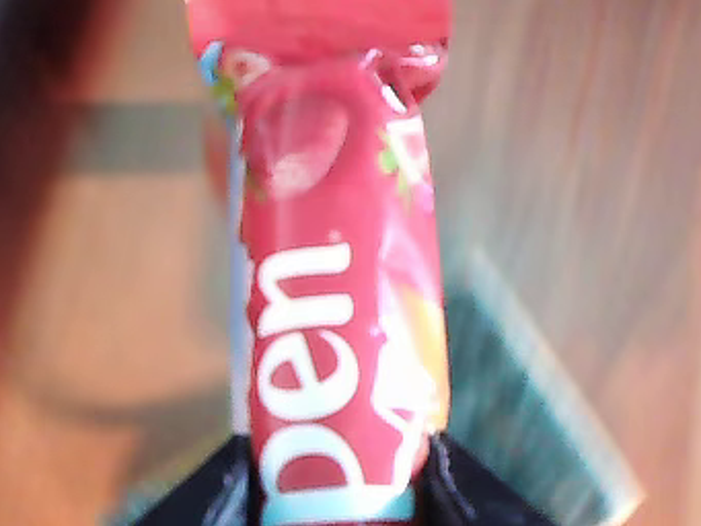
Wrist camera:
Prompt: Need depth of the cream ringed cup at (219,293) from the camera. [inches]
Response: No cream ringed cup in view, so I can't say.

Prompt: How far back from the lens is the spot at (290,109)? [inches]
Response: 5.3 inches

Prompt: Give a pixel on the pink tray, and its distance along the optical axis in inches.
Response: This image doesn't seem to have a pink tray in it.

Prompt: Give a pixel on a snack bar, and its distance along the optical axis in inches.
Response: (334,377), 4.7 inches

Prompt: Please tell me the depth of the spot at (130,311) as seen from the camera. [inches]
Response: 9.5 inches

